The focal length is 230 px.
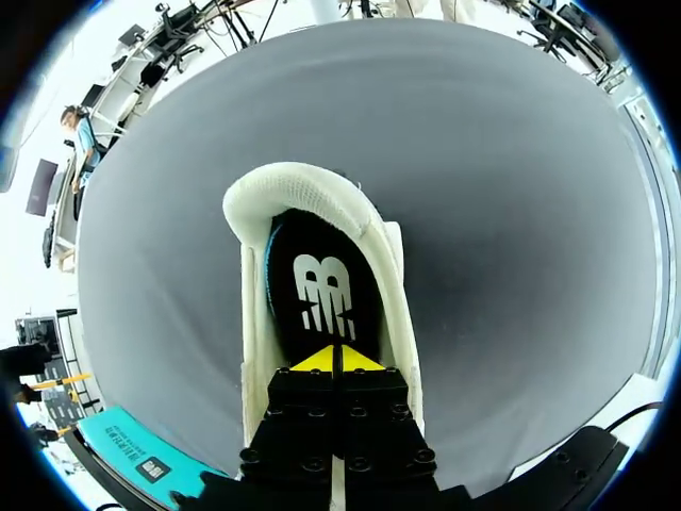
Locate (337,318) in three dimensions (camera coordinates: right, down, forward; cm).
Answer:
(0.0, 3.0, 11.3)

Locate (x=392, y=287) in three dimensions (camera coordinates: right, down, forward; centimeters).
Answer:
(2.1, 1.0, 8.5)

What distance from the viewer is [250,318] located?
0.097 m

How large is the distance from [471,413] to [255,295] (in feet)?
0.695

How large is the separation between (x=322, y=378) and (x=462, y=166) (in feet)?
0.630

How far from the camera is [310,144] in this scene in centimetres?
18.8

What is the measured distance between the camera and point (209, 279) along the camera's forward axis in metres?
0.199

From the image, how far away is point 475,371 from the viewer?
0.151 metres

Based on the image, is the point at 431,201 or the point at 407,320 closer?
the point at 407,320

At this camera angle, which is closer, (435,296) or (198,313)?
(435,296)

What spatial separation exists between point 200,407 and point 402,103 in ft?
1.350

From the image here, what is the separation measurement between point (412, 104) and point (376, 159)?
7.8 centimetres

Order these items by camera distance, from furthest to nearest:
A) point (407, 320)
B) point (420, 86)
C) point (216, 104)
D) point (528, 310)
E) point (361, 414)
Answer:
point (216, 104) → point (420, 86) → point (528, 310) → point (407, 320) → point (361, 414)

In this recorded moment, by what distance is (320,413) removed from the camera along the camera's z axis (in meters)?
0.065

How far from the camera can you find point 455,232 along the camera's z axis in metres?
0.162

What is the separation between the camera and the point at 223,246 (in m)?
0.197

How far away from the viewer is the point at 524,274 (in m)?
0.148
